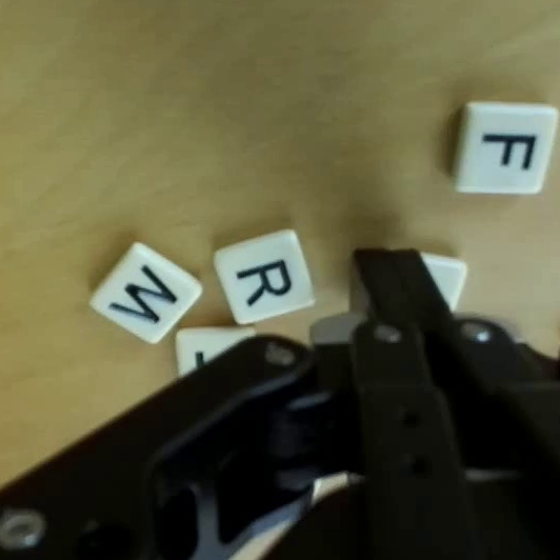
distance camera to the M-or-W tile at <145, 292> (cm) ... 16.7
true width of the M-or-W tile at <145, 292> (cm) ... 1.9
